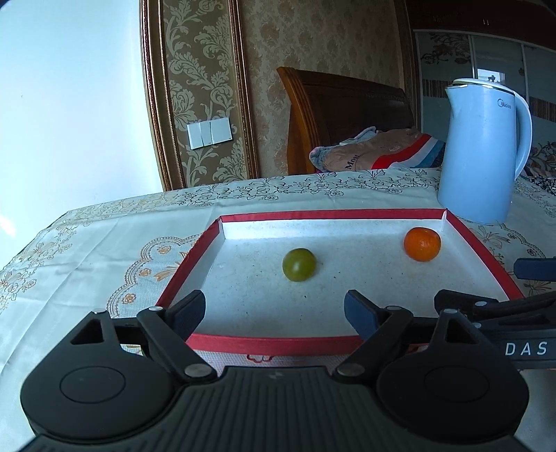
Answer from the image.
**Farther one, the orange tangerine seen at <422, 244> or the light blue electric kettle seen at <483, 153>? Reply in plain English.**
The light blue electric kettle is more distant.

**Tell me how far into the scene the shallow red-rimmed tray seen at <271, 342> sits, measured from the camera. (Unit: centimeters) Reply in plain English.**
About 16.7 centimeters from the camera.

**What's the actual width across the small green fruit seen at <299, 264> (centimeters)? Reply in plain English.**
Something like 3.4 centimeters.

